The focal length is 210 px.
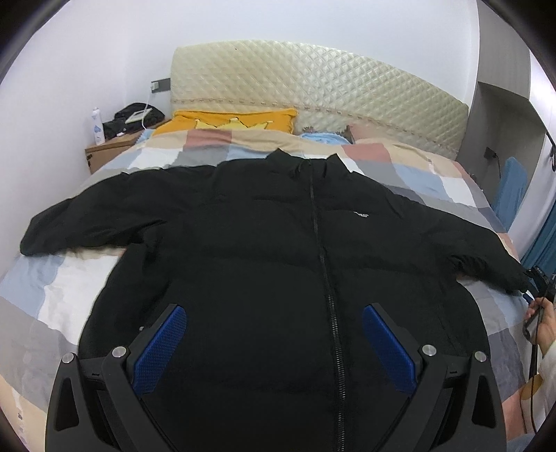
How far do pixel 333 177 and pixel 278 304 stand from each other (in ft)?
1.16

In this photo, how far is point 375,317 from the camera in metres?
0.09

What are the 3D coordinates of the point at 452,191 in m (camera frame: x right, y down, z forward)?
(0.755, -0.219, 0.654)

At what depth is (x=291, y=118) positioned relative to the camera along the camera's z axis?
86.4 cm

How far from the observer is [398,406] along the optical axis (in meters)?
0.13

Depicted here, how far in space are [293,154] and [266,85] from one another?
0.50m

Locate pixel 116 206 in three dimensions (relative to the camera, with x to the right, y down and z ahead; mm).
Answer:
(-308, -72, 326)

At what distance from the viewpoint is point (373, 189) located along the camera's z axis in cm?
45.8

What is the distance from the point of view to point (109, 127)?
79.6 cm

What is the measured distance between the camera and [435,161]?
0.72 meters

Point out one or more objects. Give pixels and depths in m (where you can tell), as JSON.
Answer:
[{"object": "cardboard box", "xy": [108, 150], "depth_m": 0.770}, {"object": "patchwork quilt", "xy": [70, 278]}, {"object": "yellow pillow", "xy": [236, 120], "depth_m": 0.785}, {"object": "large black zip-up puffer jacket", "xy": [271, 236], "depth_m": 0.313}, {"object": "quilted cream headboard", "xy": [313, 87], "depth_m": 0.827}]

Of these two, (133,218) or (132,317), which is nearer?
(132,317)

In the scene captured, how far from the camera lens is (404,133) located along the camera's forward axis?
887 millimetres

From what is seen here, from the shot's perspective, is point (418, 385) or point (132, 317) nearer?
point (418, 385)

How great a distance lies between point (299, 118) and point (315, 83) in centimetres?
20.8

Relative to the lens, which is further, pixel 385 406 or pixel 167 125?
pixel 167 125

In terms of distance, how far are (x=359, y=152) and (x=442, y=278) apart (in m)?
0.62

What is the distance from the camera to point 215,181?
0.42m
